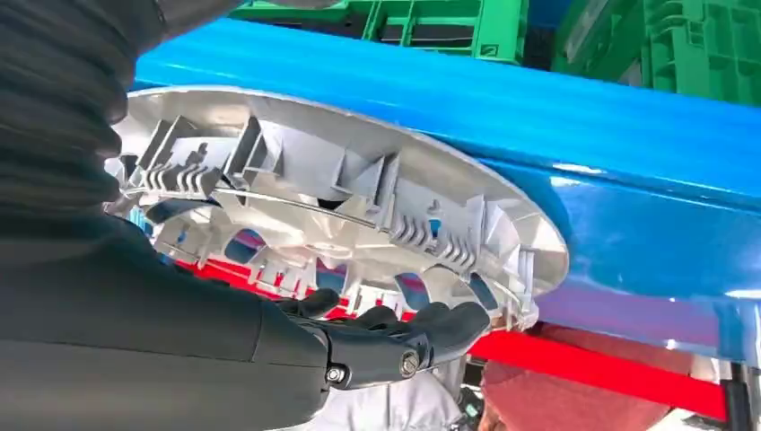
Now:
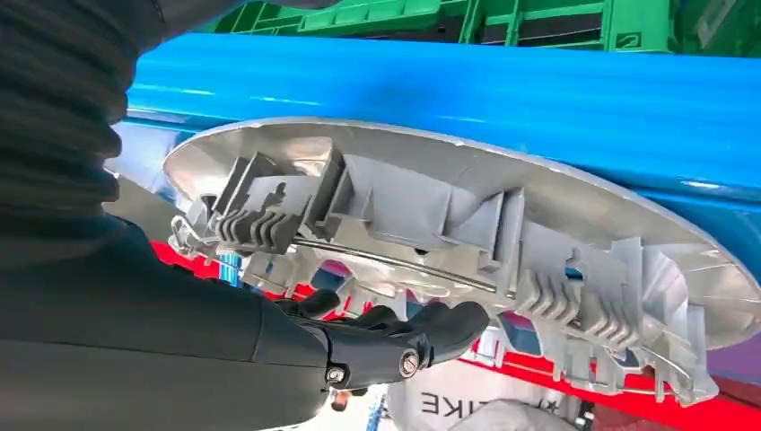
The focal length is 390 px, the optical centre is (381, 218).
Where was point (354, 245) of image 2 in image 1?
[265, 193]
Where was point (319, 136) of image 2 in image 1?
[237, 104]
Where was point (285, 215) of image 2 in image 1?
[208, 167]
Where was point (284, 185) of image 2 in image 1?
[205, 144]
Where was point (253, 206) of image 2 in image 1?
[177, 161]
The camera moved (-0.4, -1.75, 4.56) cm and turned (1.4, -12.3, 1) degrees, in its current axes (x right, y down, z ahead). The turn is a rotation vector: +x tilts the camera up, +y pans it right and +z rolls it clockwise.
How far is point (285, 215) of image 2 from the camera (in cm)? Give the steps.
Same point in image 1: (208, 167)
Lens distortion: small
Corrected for the turn = (208, 167) rotated by (-1.4, 12.3, -1) degrees = (300, 182)
Parallax in y = 182 - 215 = -33 px
Pixels from centre = 182 - 218 = -36 px
Depth = (focal length * move down - pixels from centre * move ahead) / parallax = (390 * (-1.75) - (-36) * 4.56) / (-33) = (-682.5 - (-164.16)) / (-33) = -518.34 / (-33) = 15.7 cm
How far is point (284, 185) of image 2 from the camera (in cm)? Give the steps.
Same point in image 1: (205, 144)
Lens distortion: small
Corrected for the turn = (205, 144) rotated by (-1.4, 12.3, -1) degrees = (298, 161)
Parallax in y = 161 - 185 = -24 px
Pixels from centre = 161 - 218 = -57 px
Depth = (focal length * move down - pixels from centre * move ahead) / parallax = (390 * (-1.75) - (-57) * 4.56) / (-24) = (-682.5 - (-259.92)) / (-24) = -422.58 / (-24) = 17.6 cm
